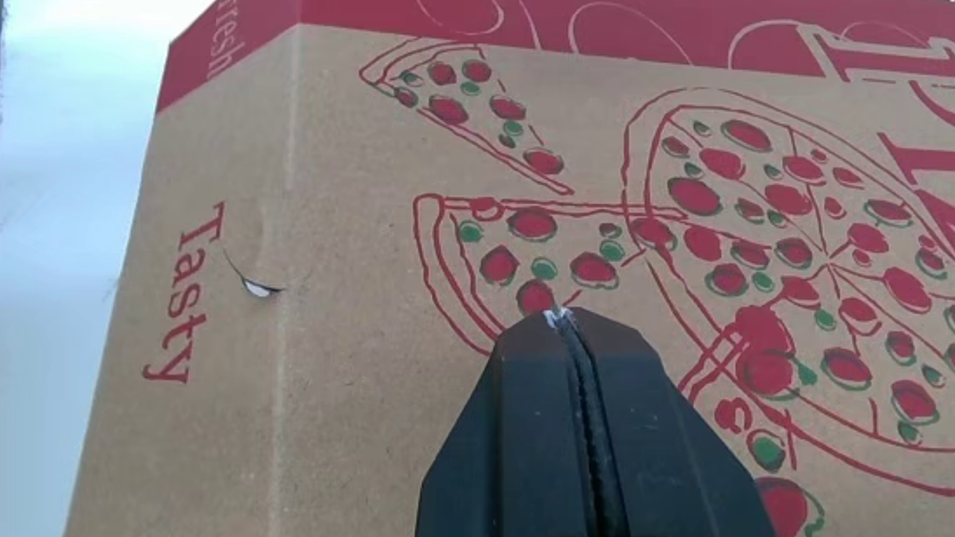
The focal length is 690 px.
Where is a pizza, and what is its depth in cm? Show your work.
Location: (844, 339)
Edges: (659, 97), (936, 492)
Size in the image = √((936 - 659)² + (492 - 97)²) = 482 px
Real size ≈ 9.5 cm
Depth = focal length · real size / size in the image = 690 · 9.5 / 482 = 13.6 cm
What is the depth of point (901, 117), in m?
0.175
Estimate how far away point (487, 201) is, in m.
0.125
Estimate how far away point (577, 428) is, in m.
0.070
